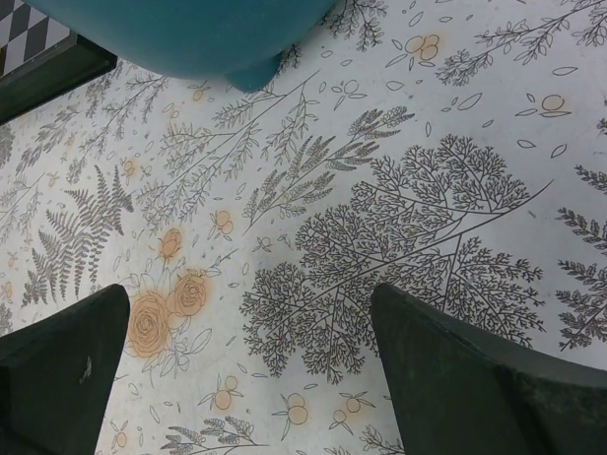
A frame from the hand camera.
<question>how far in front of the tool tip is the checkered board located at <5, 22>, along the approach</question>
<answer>Estimated 360 millimeters.</answer>
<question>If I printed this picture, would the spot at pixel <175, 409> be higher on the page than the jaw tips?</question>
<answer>No.</answer>
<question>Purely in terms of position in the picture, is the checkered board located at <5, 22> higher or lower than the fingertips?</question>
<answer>In the picture, the checkered board located at <5, 22> appears higher than the fingertips.</answer>
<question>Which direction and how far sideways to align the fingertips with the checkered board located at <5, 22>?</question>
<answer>Roughly 247 millimeters to the left.</answer>
